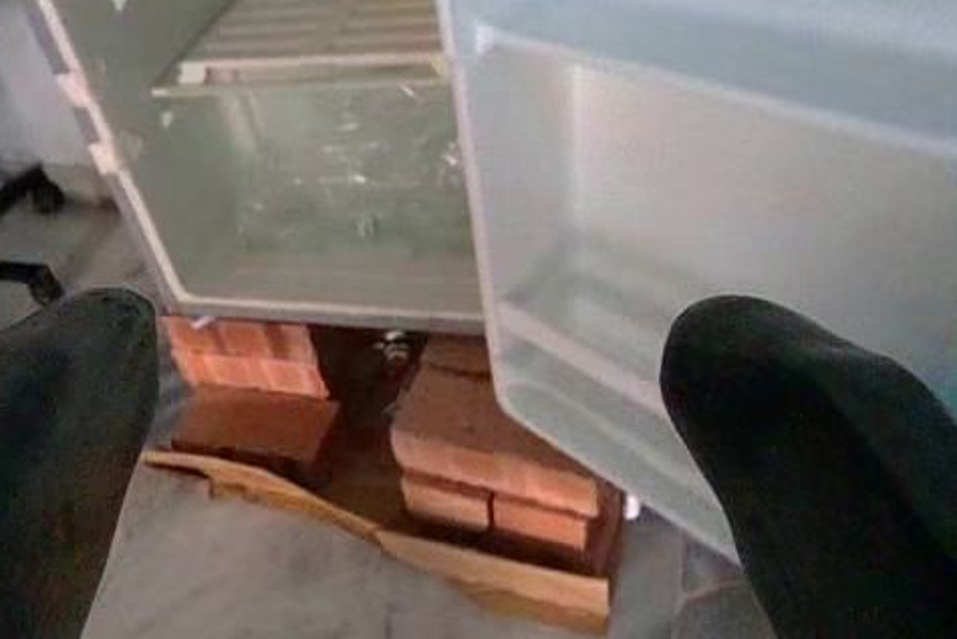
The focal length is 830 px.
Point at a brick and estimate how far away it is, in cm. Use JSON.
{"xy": [438, 500], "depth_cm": 82.9}
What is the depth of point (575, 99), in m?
0.525
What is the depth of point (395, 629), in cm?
83.9
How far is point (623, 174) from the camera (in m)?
0.535
